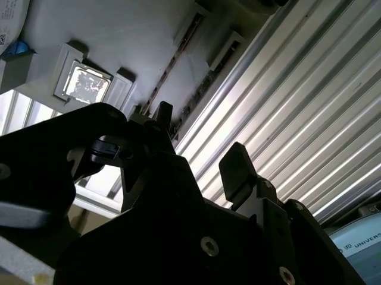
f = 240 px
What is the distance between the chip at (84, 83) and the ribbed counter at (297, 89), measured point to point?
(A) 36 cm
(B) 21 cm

(B)

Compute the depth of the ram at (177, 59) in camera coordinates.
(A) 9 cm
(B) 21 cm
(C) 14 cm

(B)

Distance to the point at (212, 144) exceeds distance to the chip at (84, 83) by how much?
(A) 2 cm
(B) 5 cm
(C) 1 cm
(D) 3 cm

(B)

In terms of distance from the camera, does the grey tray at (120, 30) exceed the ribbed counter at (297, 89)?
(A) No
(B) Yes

(A)

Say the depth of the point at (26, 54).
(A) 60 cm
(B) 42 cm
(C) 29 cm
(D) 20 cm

(D)

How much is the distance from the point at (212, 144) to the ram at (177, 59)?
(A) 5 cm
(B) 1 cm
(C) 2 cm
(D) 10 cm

(D)

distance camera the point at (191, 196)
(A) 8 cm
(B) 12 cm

(A)

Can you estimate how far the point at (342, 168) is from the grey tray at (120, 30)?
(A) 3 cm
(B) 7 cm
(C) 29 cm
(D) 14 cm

(C)

